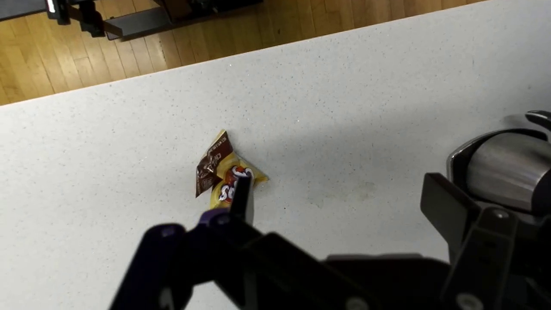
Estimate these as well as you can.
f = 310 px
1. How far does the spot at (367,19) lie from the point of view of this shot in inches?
54.6
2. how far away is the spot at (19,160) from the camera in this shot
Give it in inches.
20.2
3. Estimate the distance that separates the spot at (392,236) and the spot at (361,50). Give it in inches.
14.8
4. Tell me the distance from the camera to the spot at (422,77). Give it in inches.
22.4
